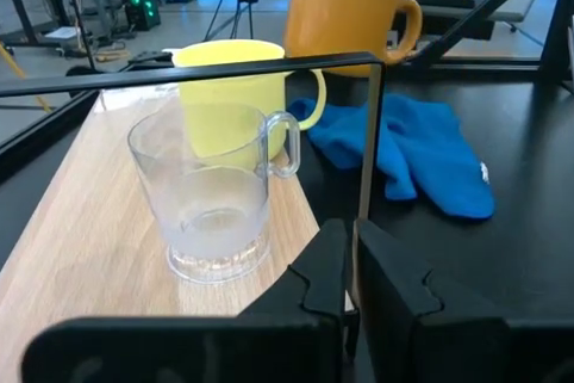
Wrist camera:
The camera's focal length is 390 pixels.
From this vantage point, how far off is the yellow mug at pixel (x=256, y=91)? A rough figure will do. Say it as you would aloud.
Twenty-nine centimetres
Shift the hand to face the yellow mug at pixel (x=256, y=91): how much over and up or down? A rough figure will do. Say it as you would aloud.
Left five centimetres, then up one centimetre
